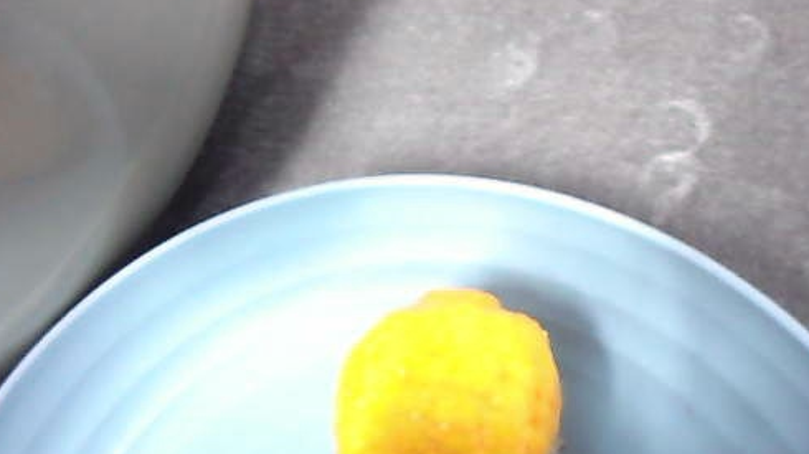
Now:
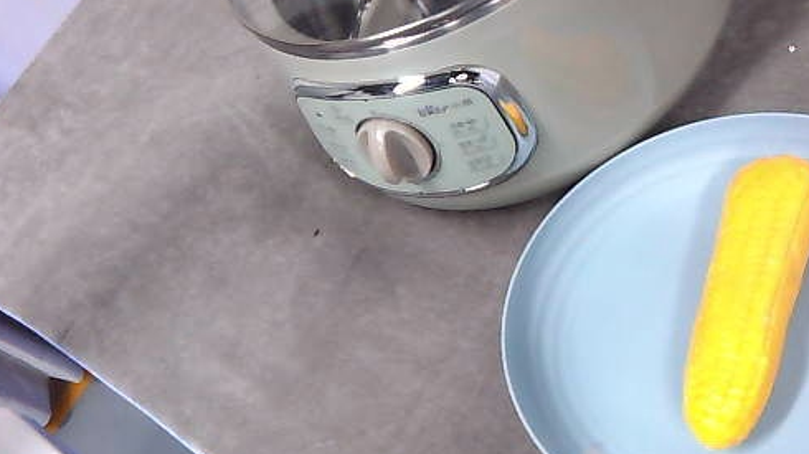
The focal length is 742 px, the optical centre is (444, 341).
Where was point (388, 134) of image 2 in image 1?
out of view
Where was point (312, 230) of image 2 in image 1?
out of view
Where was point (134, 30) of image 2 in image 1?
out of view
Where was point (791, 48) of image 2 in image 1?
out of view
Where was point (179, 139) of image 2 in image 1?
out of view
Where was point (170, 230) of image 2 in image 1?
out of view
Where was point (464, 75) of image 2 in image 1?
out of view
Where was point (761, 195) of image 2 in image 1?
out of view
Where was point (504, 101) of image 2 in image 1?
out of view
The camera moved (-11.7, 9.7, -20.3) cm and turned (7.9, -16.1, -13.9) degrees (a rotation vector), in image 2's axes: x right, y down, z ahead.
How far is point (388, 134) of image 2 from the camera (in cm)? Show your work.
Match in image 1: out of view, so can't triangulate
Depth by eye ≈ 34.2 cm
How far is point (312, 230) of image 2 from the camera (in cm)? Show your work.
Match in image 1: out of view, so can't triangulate
Depth by eye ≈ 48.2 cm
